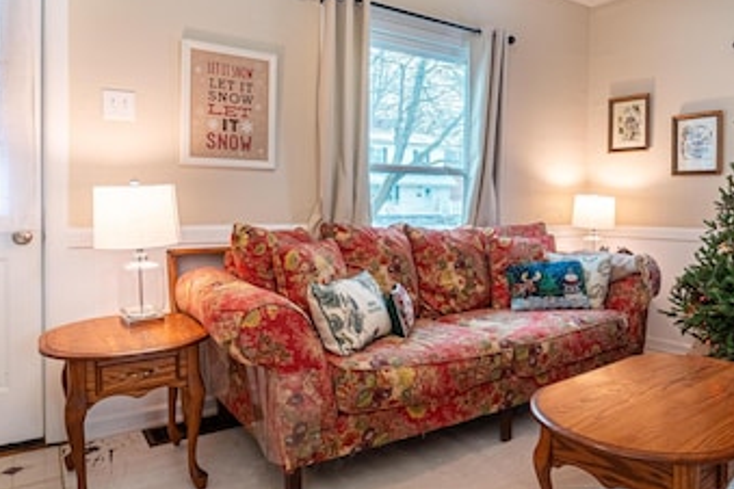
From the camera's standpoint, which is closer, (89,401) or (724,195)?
(89,401)

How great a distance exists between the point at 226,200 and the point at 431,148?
1406 mm

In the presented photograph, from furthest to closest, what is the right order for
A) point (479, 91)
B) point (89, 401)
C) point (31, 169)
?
point (479, 91), point (31, 169), point (89, 401)

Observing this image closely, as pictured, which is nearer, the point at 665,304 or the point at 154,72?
the point at 154,72

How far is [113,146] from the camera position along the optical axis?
2654mm

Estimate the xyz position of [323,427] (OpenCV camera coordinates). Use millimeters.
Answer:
(-140, 663, 2033)

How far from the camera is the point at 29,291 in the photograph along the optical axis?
2560mm

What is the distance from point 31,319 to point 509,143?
10.1 feet

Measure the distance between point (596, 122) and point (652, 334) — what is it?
173cm

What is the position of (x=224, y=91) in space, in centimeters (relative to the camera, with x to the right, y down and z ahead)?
(-71, -79, 285)

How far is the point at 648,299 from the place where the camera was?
114 inches

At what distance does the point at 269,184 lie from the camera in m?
3.03

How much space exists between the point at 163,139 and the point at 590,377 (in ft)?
7.26

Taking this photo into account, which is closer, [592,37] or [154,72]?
[154,72]

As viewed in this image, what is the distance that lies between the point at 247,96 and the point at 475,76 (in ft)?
5.24

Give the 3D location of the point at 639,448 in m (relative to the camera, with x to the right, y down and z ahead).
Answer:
(0.71, 0.53, 1.35)

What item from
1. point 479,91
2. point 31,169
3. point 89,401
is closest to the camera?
point 89,401

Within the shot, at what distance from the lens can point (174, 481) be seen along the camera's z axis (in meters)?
2.25

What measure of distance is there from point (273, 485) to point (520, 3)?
138 inches

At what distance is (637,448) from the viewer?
1.35 metres

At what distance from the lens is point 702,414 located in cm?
154

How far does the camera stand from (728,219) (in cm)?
250

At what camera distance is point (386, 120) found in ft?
11.1
